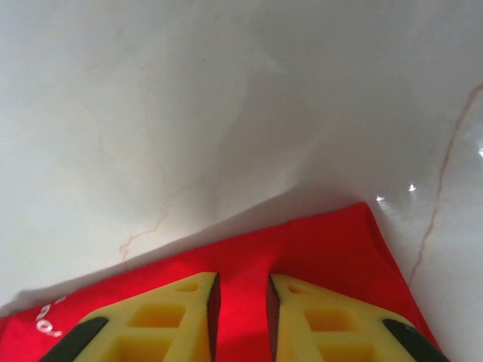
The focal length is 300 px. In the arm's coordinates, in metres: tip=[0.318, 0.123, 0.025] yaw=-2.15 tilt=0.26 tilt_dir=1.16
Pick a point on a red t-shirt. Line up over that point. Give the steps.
Red t-shirt: pixel (324, 249)
Going straight down, the gripper lands at: (244, 285)
Gap right in the picture ≈ 0.023 m
Gap up in the picture ≈ 0.018 m
Picture right, in the arm's axes = (cos(yaw), sin(yaw)) = (cos(-2.15), sin(-2.15)) = (-0.547, -0.837)
Picture up, in the arm's axes = (-sin(yaw), cos(yaw)) = (0.837, -0.547)
Move = gap right * picture right + gap up * picture up = 0.023 * (-0.547, -0.837) + 0.018 * (0.837, -0.547) = (0.002, -0.029) m
New position = tip + move = (0.318, 0.123) + (0.002, -0.029) = (0.320, 0.094) m
Distance to move = sqrt(0.002^2 + (-0.029)^2) = 0.029 m
Lined up already (within 0.02 m)? 0.029 >= 0.02, so no
